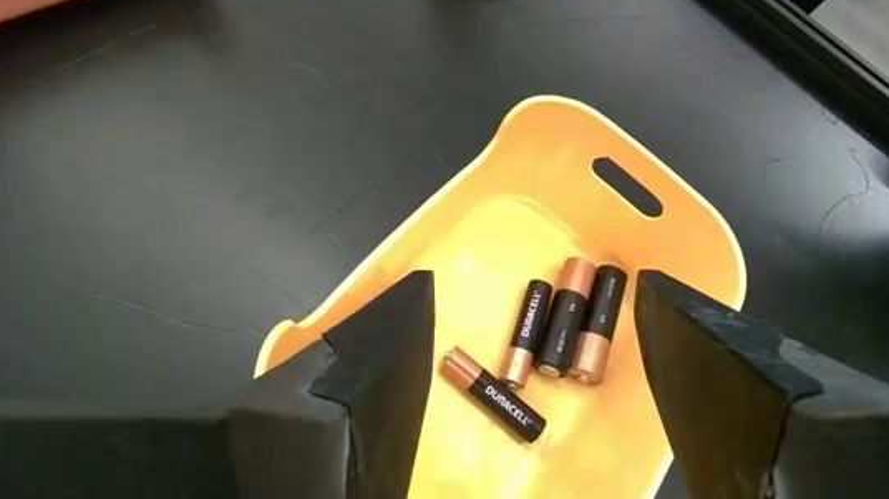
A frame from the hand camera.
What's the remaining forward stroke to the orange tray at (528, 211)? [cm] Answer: around 11.6 cm
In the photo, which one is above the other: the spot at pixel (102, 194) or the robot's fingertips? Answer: the spot at pixel (102, 194)
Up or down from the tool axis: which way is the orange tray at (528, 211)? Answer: down
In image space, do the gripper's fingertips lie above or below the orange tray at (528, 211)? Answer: below
